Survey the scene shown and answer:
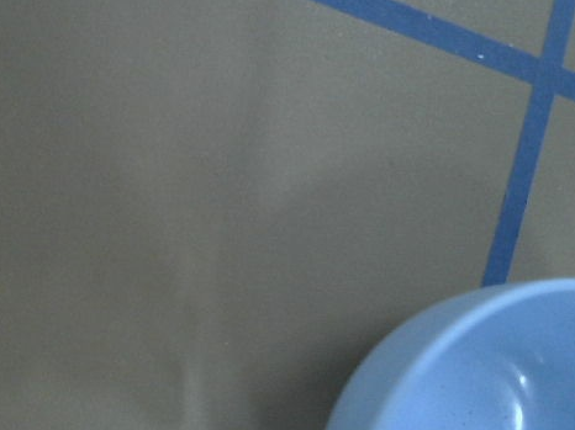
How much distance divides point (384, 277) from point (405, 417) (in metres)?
0.046

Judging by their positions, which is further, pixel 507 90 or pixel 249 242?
pixel 507 90

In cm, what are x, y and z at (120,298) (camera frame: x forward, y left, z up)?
(17.6, 5.2, -2.6)

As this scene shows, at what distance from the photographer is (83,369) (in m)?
0.174

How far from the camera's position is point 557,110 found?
8.49 inches

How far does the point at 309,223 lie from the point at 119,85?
74 millimetres

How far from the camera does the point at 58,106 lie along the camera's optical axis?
0.550ft

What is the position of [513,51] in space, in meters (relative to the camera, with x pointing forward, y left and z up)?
(0.208, -0.081, 0.059)

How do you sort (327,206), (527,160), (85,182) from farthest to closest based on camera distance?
(527,160) → (327,206) → (85,182)

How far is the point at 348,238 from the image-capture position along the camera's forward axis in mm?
196

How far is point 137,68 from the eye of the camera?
6.81 inches

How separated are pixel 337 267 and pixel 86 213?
83 millimetres

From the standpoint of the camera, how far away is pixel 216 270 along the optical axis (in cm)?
18.4

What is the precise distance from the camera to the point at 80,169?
0.559ft

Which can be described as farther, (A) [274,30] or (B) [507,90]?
(B) [507,90]

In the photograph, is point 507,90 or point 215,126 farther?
point 507,90

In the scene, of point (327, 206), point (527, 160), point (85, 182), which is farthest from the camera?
point (527, 160)

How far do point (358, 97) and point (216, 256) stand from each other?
0.234 feet

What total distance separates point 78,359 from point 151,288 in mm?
30

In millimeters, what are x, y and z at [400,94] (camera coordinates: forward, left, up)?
(197, -39, 41)

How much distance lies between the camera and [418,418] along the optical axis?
0.631 ft

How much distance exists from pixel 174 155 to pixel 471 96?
0.349 ft

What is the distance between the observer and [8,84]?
164 millimetres
